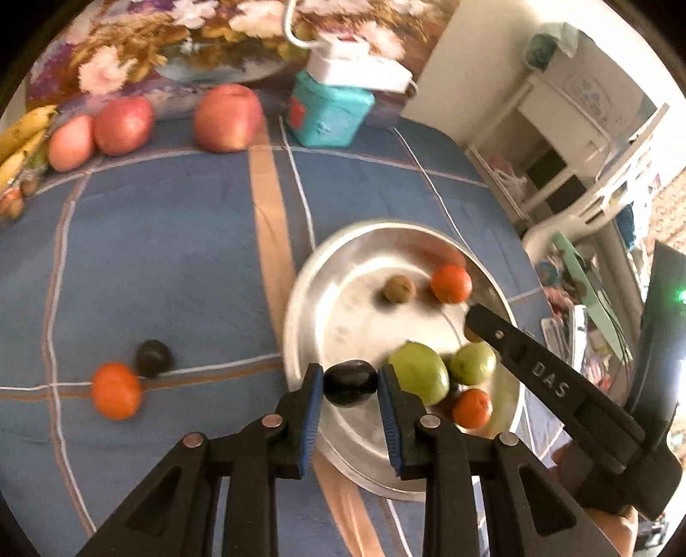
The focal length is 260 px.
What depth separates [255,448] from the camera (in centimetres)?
6.3

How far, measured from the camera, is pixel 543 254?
42.7 centimetres

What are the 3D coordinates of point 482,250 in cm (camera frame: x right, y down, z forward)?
(17.8, -6.6, 31.1)

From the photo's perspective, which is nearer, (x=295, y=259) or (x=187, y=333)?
(x=187, y=333)

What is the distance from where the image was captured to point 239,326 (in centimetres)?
16.6

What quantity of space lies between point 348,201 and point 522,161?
70.5cm

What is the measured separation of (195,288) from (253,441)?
0.135m

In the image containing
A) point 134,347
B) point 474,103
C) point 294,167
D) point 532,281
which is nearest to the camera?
point 134,347

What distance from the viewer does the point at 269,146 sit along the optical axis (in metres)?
0.243

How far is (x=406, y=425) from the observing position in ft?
0.245

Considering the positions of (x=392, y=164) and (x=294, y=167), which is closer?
(x=294, y=167)

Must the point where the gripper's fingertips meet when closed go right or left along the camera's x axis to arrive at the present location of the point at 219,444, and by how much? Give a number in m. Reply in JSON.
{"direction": "left", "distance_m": 0.040}

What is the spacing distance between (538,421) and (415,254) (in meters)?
0.264

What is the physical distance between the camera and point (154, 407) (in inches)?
4.87

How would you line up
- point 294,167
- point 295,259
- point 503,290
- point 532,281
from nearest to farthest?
point 295,259 → point 294,167 → point 503,290 → point 532,281

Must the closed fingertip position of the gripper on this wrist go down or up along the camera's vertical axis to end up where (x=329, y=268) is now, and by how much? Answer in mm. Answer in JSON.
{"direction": "up", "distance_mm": 57}

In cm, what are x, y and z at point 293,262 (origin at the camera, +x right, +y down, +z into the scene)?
(-4.1, -2.9, 19.7)

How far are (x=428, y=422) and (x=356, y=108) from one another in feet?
0.971

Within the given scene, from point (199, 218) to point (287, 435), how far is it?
0.594 feet

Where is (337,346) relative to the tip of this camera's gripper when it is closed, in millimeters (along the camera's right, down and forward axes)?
(-7, -2, 58)

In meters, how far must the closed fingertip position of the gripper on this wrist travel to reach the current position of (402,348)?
0.065

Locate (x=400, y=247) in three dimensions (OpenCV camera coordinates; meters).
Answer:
(0.048, -0.048, 0.231)

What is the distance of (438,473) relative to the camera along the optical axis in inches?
2.06

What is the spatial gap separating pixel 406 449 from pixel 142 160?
313 millimetres

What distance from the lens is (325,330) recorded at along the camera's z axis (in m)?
0.188

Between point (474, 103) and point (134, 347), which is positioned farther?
point (474, 103)

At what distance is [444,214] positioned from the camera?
1.014 feet
